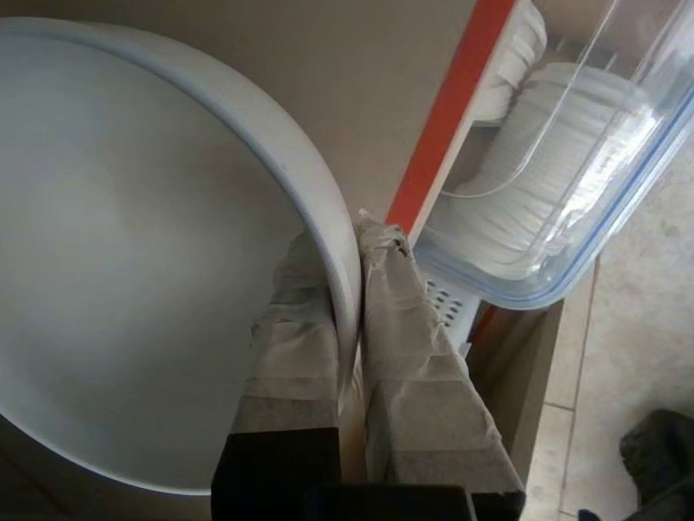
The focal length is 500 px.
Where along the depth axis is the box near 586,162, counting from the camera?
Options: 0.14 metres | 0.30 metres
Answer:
0.30 metres
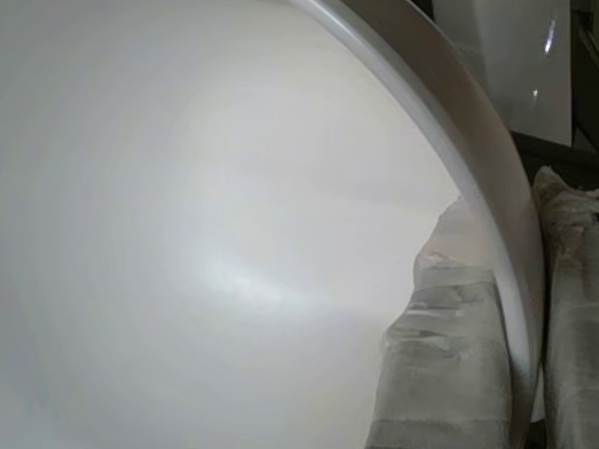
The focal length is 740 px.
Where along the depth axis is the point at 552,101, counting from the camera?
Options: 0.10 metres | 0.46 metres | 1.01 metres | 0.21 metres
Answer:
0.46 metres
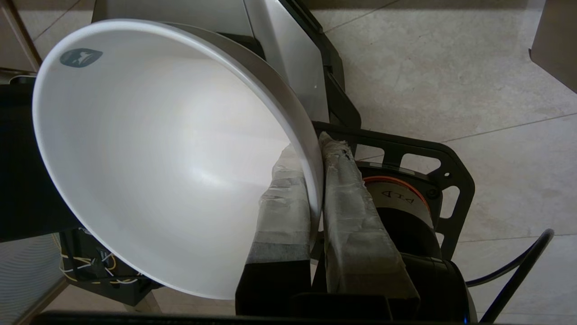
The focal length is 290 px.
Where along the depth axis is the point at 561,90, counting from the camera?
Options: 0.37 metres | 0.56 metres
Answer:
0.56 metres
